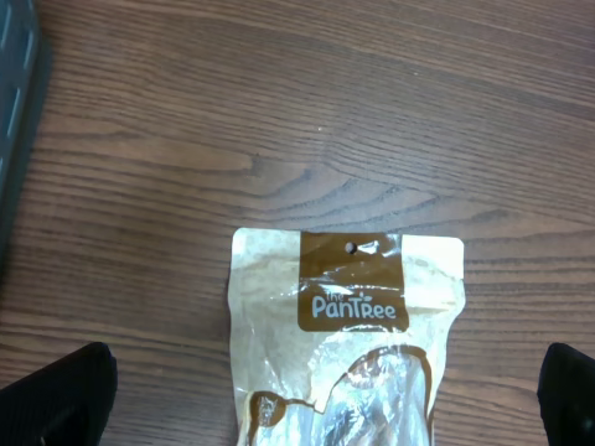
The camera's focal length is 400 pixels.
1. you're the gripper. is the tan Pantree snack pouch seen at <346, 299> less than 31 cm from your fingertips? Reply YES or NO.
YES
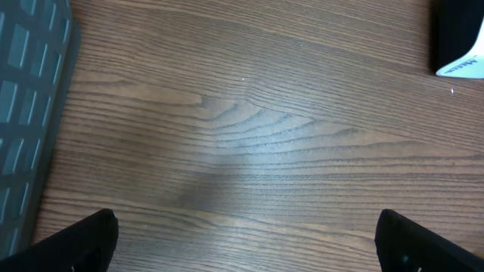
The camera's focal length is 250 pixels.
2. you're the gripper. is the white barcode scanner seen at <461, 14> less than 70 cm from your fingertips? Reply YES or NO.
YES
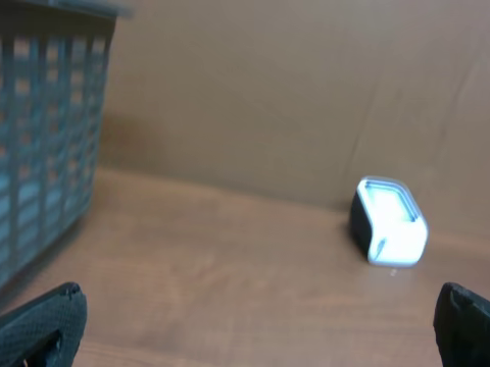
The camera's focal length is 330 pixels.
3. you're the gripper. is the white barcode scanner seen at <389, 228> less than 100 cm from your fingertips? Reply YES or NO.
YES
